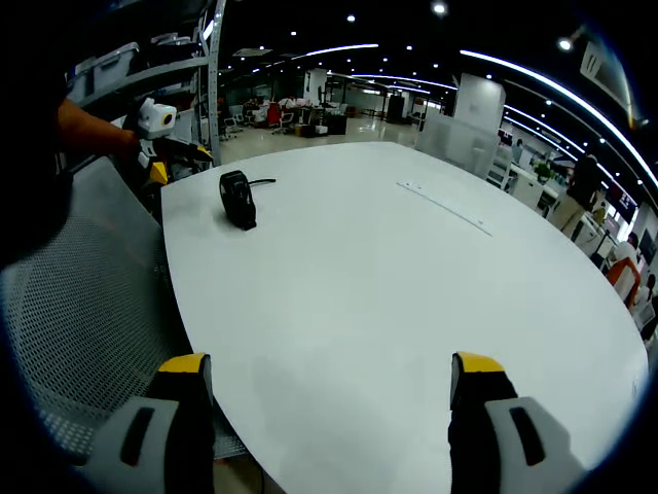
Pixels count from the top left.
the point at x=177, y=121 z-depth:
84 cm
the point at x=418, y=142 z-depth:
113 cm
the point at x=166, y=208 z-depth:
41 cm
the point at x=316, y=371 z-depth:
19 cm
